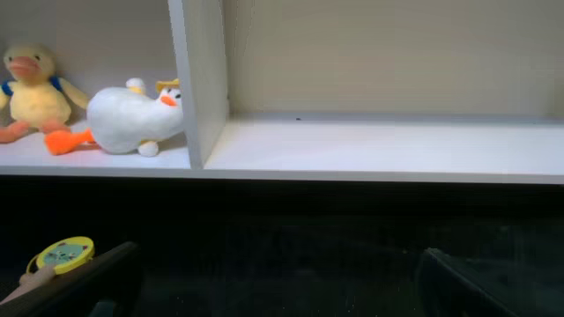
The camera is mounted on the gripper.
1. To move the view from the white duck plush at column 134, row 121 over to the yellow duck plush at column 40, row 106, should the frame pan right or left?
left
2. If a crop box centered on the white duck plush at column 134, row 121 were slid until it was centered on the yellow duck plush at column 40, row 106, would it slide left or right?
left
